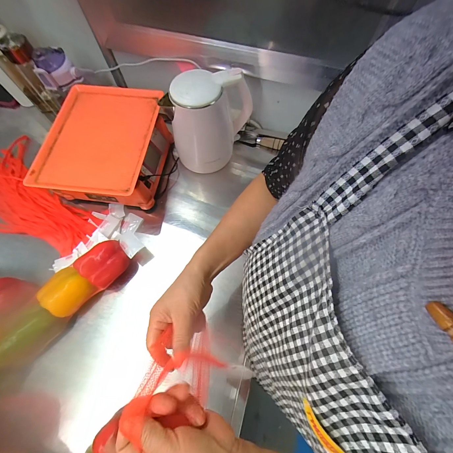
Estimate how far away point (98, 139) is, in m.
0.530
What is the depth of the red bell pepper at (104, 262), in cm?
49.3
